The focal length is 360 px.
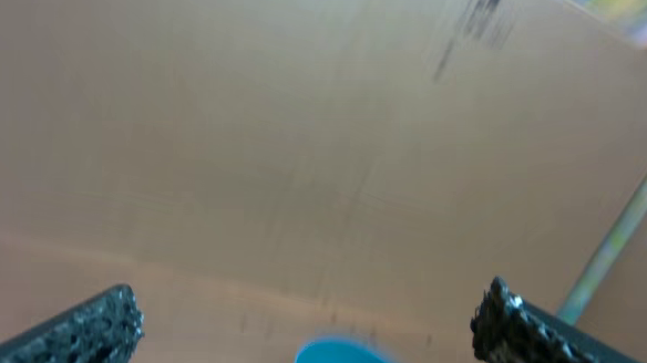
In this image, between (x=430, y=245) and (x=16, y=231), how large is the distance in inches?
30.70

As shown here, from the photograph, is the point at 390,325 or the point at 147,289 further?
the point at 390,325

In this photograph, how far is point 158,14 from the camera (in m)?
0.554

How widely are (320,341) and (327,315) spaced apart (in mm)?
230

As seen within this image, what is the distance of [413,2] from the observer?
640 millimetres

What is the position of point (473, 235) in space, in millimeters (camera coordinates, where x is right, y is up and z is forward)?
(345, -124, 835)

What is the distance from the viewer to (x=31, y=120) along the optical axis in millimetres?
555

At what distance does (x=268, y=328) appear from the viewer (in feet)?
1.943

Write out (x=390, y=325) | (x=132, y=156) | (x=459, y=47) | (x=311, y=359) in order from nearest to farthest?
(x=311, y=359) → (x=132, y=156) → (x=459, y=47) → (x=390, y=325)

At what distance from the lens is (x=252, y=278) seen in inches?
27.95

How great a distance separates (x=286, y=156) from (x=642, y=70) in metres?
0.812

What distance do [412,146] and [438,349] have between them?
16.34 inches

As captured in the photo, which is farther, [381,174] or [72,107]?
[381,174]

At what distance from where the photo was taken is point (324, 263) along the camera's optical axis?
30.07 inches

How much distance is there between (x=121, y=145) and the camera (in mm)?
599

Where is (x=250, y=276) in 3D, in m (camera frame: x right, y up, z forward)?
(-0.145, -0.189, 0.717)

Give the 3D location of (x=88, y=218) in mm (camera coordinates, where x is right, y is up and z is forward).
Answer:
(-415, -65, 621)

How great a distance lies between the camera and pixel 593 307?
0.976 m

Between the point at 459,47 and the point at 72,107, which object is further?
the point at 459,47

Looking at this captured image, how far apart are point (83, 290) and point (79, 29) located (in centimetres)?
39.1

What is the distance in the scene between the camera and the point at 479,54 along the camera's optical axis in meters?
0.700

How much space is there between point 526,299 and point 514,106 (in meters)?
0.519

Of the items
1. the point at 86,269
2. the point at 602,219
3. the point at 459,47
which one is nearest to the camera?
the point at 86,269
